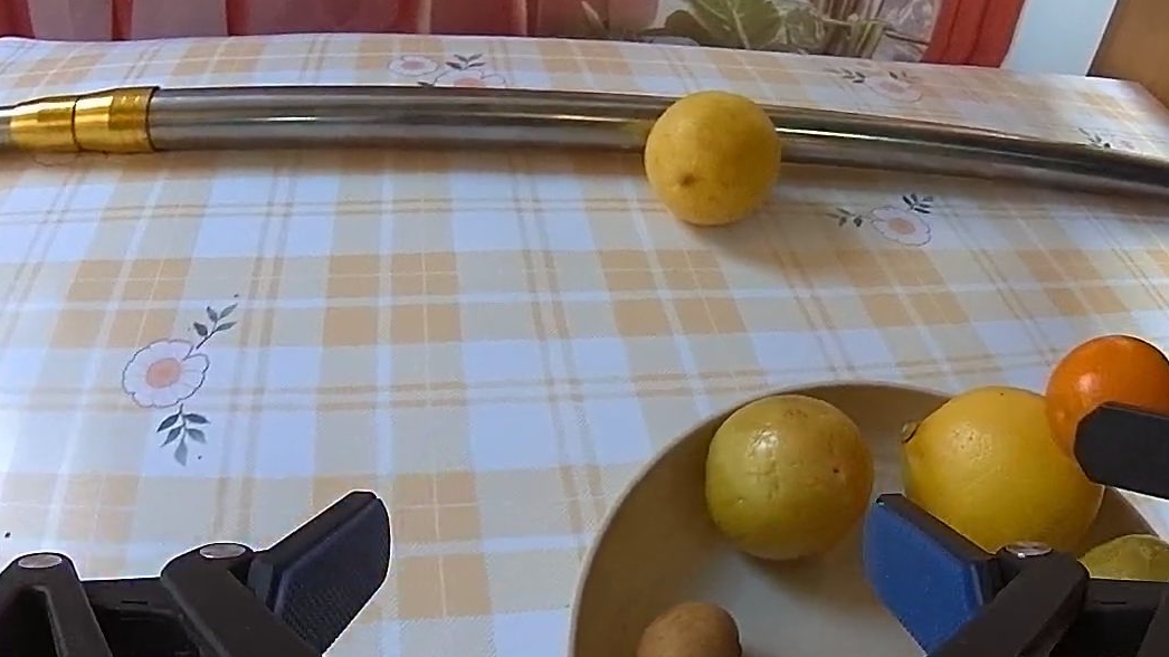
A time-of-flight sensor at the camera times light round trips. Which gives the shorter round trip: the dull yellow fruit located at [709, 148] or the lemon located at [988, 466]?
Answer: The lemon.
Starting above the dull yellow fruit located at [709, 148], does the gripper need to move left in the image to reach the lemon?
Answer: No.
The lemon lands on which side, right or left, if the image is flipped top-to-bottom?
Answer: Right.
